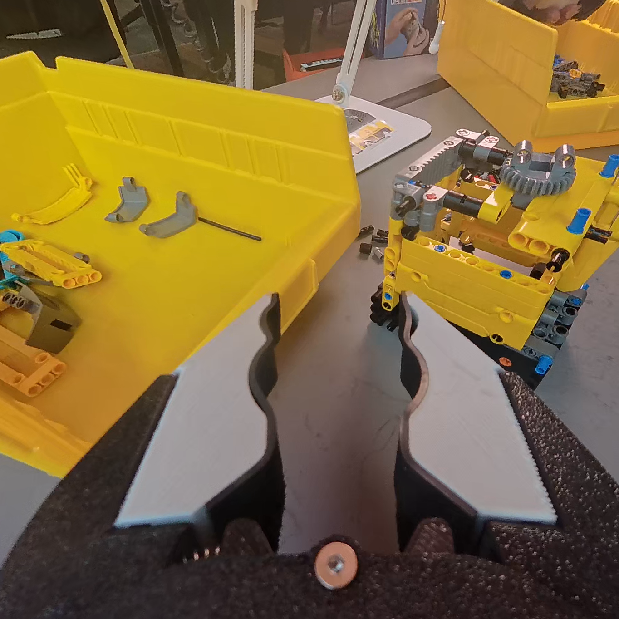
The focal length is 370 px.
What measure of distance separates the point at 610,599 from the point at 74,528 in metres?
0.083

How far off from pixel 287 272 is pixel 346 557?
0.160 metres

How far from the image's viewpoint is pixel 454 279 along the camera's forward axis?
0.559ft

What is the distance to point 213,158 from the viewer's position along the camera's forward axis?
0.937 feet

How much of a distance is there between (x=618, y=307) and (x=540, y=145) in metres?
0.206

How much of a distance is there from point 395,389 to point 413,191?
4.15 inches

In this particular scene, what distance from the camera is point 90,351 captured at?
0.790ft

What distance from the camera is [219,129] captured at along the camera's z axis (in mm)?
267

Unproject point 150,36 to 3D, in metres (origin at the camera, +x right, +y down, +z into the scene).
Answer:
(-1.058, -1.851, 2.767)

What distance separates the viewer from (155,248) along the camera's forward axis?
30.7 cm

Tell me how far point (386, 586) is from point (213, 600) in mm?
23

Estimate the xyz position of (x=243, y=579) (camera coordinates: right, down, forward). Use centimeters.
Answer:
(-0.9, 3.7, 4.9)

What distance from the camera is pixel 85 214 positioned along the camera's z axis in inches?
13.75

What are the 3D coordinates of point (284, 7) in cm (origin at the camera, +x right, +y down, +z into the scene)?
(-11.5, -165.9, 216.4)

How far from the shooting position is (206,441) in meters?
0.076

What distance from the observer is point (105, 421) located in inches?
8.17

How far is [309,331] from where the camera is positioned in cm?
23.8
